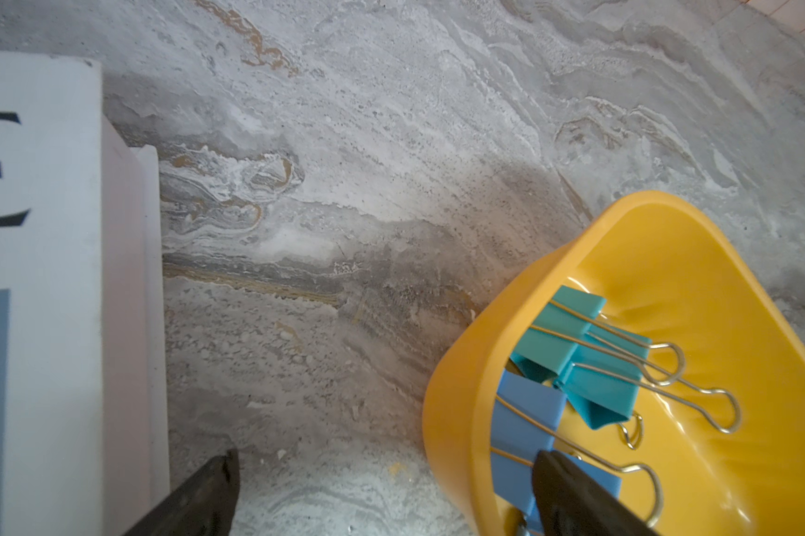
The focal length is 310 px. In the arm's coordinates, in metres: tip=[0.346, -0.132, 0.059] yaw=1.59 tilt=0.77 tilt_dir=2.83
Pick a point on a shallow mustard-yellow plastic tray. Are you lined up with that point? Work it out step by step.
Shallow mustard-yellow plastic tray: at (752, 484)
Going straight down, the gripper lands at: (357, 431)
Gap right in the picture: about 0.219 m
Gap up in the picture: about -0.034 m
Picture right, in the arm's axes = (cos(yaw), sin(yaw)) = (cos(1.59), sin(1.59)) = (-0.019, 1.000)
Picture up, in the arm's axes = (-sin(yaw), cos(yaw)) = (-1.000, -0.019)
Move = gap right * picture right + gap up * picture up = 0.219 * (-0.019, 1.000) + (-0.034) * (-1.000, -0.019) = (0.030, 0.220) m
Target = tip + move = (0.346, -0.132) + (0.030, 0.220) = (0.376, 0.088) m
Length of the move = sqrt(0.030^2 + 0.220^2) = 0.222 m
Lined up (within 0.02 m)? 0.222 >= 0.02, so no
